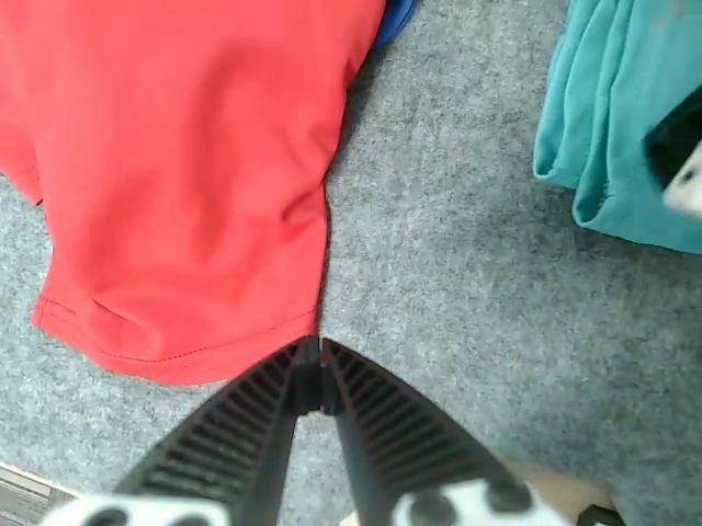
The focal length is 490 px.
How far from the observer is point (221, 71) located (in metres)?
0.19

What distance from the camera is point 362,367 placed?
4.55 inches

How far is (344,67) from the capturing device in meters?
0.20

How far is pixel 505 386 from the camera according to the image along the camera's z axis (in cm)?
22.5

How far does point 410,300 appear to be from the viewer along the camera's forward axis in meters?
0.23

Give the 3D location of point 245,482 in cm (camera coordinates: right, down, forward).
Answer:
(-1.7, 3.7, 8.3)

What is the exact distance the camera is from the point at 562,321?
8.69 inches

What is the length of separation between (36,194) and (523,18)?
0.25 metres

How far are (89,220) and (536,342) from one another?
202 millimetres

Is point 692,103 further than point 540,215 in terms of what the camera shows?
No

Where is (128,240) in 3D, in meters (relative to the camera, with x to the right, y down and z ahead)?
(-0.098, -0.010, 0.220)

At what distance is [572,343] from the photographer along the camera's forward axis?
22.0cm

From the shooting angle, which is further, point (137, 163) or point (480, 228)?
point (480, 228)

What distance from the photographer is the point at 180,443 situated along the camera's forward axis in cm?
9.2

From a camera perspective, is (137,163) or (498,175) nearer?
(137,163)

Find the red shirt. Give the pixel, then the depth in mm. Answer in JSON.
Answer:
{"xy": [188, 164], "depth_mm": 205}

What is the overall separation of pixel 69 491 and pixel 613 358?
286 millimetres
